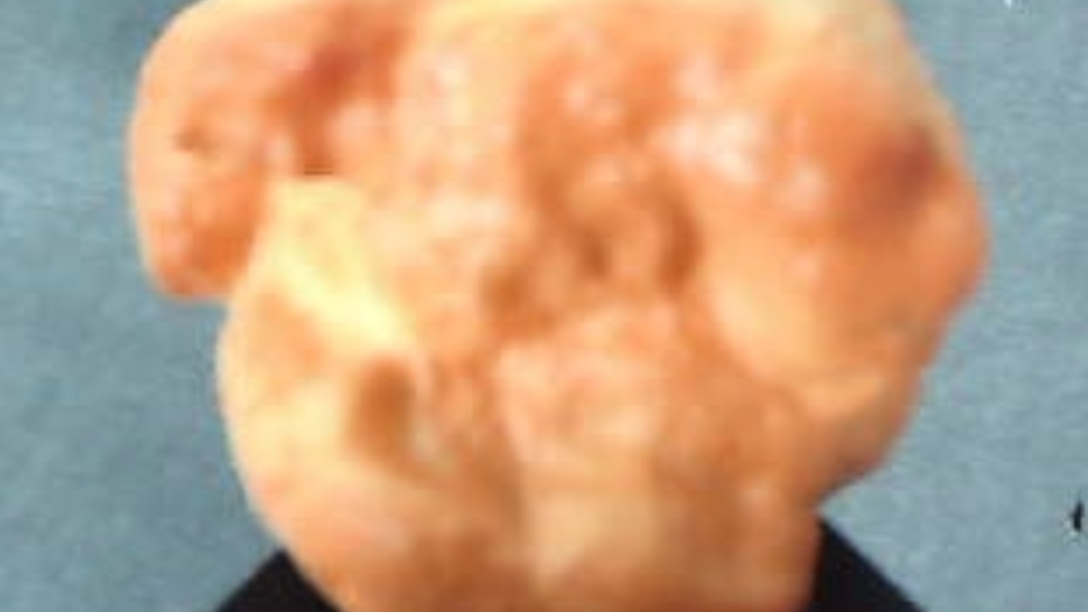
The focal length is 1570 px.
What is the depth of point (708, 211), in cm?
8.0
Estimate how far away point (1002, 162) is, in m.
0.348
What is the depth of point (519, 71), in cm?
8.1
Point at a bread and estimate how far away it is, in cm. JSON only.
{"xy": [578, 204], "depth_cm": 8.0}
